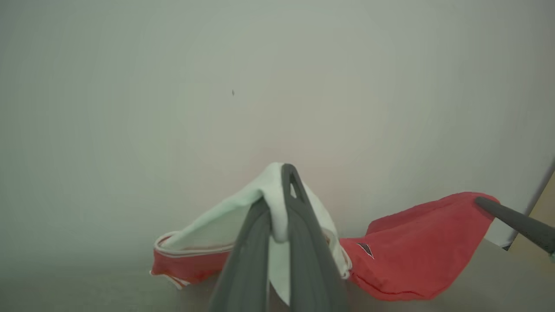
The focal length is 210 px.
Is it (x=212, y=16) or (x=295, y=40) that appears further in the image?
(x=295, y=40)

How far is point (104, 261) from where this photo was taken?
1.249ft

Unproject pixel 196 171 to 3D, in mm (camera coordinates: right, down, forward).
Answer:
(-149, 13, 385)

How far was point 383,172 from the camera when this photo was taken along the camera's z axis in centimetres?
53.0

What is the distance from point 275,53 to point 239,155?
194 millimetres

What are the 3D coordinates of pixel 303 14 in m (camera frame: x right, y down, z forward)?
(0.044, -0.265, 0.362)

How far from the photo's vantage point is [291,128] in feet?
1.364

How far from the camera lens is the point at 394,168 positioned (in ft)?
1.763

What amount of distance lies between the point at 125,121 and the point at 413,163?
648 millimetres

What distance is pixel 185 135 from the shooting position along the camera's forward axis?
1.185 ft

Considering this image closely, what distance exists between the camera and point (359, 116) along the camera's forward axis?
457 mm

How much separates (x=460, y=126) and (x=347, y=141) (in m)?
0.373

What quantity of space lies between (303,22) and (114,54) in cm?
30.7

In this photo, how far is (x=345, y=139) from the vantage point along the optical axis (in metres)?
0.464

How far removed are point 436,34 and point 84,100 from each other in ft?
2.293

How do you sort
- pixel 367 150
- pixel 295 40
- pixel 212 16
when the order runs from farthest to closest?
pixel 367 150, pixel 295 40, pixel 212 16

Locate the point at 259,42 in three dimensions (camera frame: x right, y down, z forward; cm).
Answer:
(-3.1, -20.9, 35.4)

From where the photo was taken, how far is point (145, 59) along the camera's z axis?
31.1 centimetres

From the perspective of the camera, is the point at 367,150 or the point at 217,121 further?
the point at 367,150

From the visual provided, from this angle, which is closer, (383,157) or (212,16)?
(212,16)

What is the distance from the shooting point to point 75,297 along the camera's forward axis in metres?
0.235

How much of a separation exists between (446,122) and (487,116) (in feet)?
0.582

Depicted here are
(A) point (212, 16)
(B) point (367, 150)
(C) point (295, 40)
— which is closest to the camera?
(A) point (212, 16)
